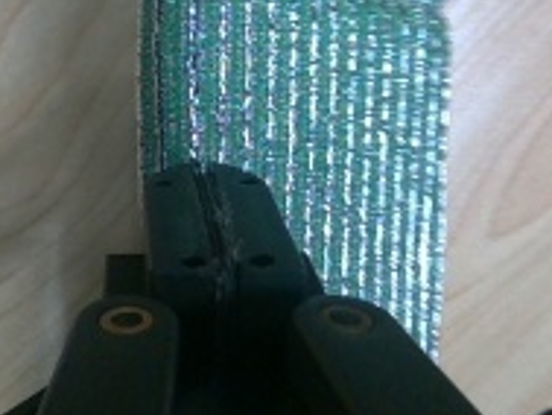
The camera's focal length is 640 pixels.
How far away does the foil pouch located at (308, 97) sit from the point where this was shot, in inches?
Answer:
About 5.4 in
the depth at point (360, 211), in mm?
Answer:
About 149 mm
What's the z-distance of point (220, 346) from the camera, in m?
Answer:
About 0.083 m
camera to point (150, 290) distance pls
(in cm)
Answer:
About 8.1 cm
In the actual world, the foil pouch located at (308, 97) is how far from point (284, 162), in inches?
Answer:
About 0.6 in
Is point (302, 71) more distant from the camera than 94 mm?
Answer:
Yes
